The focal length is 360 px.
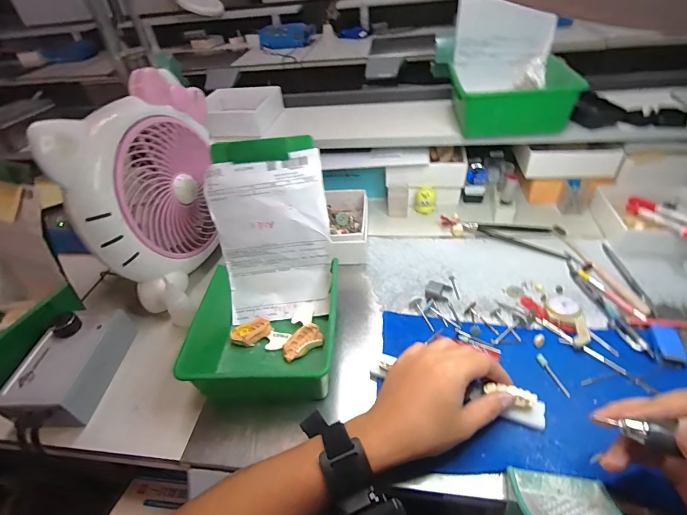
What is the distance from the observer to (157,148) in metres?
0.479

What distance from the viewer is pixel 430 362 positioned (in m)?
0.327

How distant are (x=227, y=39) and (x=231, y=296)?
1.940 meters

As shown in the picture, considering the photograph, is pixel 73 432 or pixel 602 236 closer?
pixel 73 432

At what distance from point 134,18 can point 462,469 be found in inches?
105.52

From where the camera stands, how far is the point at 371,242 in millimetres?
581

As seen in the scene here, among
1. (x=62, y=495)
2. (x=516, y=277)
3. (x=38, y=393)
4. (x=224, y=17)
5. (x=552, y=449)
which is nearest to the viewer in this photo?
(x=552, y=449)

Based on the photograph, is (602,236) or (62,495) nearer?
(602,236)

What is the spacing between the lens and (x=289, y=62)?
1.586m

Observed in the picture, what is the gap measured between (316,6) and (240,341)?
193.8cm

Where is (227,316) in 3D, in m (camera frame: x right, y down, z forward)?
(-0.149, 0.076, 0.465)

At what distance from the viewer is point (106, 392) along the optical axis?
0.414m

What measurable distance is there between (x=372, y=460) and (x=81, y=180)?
0.413 m

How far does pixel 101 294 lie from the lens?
0.545 metres

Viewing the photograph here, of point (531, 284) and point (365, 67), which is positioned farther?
point (365, 67)

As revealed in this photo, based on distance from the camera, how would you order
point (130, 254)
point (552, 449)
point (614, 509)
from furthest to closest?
1. point (130, 254)
2. point (552, 449)
3. point (614, 509)

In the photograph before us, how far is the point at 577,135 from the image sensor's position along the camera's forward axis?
522mm

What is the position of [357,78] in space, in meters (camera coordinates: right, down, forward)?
(0.059, -0.729, 1.499)

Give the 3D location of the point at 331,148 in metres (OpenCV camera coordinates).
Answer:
(-0.018, -0.168, 0.564)

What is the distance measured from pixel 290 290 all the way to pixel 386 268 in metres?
0.147

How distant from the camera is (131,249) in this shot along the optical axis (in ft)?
1.434

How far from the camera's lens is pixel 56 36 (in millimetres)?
2063

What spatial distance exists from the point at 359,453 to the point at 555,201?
1.729 ft
